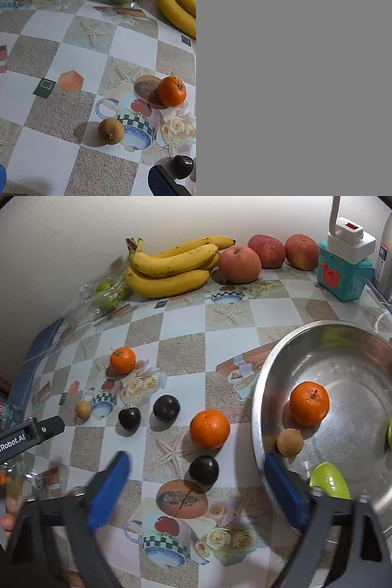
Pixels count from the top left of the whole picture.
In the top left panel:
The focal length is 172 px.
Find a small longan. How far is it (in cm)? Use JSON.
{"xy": [110, 130], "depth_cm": 16.0}
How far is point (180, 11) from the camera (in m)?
0.212
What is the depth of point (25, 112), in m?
0.191
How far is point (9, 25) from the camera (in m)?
0.236
